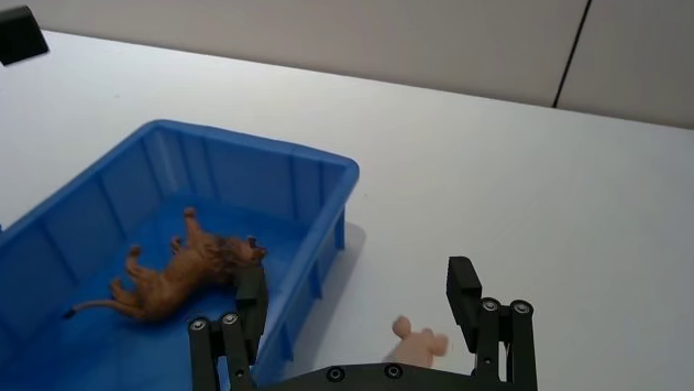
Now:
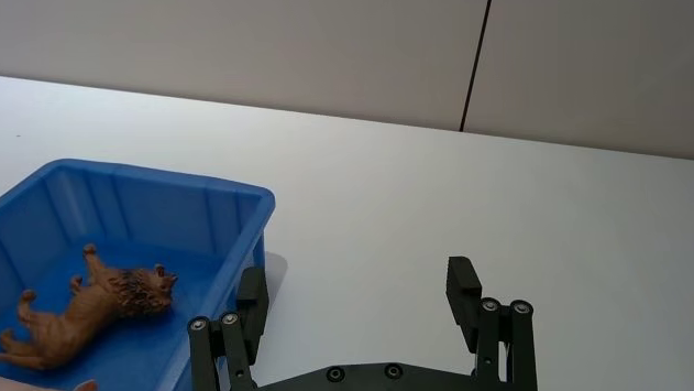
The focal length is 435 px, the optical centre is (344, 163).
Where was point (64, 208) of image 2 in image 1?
[159, 167]
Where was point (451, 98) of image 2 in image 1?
[545, 71]
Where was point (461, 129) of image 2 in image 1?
[554, 105]
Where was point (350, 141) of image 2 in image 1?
[432, 113]
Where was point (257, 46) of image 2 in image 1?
[341, 12]
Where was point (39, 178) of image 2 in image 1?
[138, 138]
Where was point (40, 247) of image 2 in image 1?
[138, 201]
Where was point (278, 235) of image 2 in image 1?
[360, 205]
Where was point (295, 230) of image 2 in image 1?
[374, 202]
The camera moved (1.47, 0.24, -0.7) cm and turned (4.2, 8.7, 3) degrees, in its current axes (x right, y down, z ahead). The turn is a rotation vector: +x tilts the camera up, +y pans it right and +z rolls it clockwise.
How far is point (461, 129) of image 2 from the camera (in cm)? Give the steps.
Same point in image 1: (554, 105)
Lens distortion: small
Corrected for the turn = (554, 105) rotated by (-4.2, -8.7, -3) degrees = (474, 131)
Disparity in x = 474 - 461 = 13 px
Pixels from centre = 474 - 344 = 130 px
Depth = (focal length · move right - pixels from centre · move ahead) / disparity = (435 · 1.47 - 130 · (-0.7)) / 13 = (639.45 - (-91)) / 13 = 730.45 / 13 = 56.2 cm
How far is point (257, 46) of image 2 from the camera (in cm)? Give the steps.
Same point in image 1: (341, 12)
Lens distortion: small
Corrected for the turn = (341, 12) rotated by (-4.2, -8.7, -3) degrees = (268, 47)
Disparity in x = 268 - 257 = 11 px
Pixels from centre = 268 - 344 = -76 px
Depth = (focal length · move right - pixels from centre · move ahead) / disparity = (435 · 1.47 - (-76) · (-0.7)) / 11 = (639.45 - 53.2) / 11 = 586.25 / 11 = 53.3 cm
